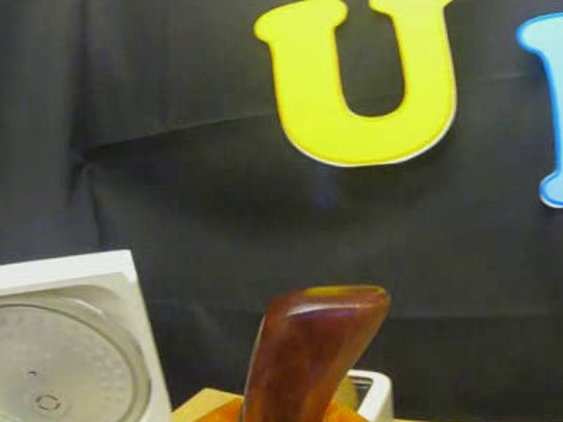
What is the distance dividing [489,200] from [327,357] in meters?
0.594

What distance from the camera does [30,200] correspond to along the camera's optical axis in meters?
0.992

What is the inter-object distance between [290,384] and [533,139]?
0.611m

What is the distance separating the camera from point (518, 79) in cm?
56.7

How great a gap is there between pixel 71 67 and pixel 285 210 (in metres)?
0.701

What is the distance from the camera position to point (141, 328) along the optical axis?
0.360 metres

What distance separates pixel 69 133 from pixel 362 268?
77.0 centimetres

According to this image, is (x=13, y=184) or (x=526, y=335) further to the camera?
(x=13, y=184)

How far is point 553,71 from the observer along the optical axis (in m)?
0.539

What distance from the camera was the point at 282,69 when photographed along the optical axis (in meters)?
0.730

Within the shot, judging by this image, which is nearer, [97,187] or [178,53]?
[178,53]

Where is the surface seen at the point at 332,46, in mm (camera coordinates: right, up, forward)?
(84, 300, 690)

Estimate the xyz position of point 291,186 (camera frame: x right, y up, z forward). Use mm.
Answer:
(17, 47, 755)

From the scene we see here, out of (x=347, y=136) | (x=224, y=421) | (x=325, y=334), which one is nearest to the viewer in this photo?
(x=325, y=334)

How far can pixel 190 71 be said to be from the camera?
0.812m

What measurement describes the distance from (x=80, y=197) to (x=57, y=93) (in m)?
0.302

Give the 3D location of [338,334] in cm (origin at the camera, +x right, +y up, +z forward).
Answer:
(1.2, -2.9, 9.0)

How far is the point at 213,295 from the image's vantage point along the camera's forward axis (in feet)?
2.779

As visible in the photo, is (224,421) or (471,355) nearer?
(224,421)

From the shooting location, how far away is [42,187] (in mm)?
1009

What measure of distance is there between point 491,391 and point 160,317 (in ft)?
2.143

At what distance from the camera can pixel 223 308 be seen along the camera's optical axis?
0.839 meters

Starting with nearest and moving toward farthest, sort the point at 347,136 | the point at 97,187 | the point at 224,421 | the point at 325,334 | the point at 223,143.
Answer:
the point at 325,334
the point at 224,421
the point at 347,136
the point at 223,143
the point at 97,187
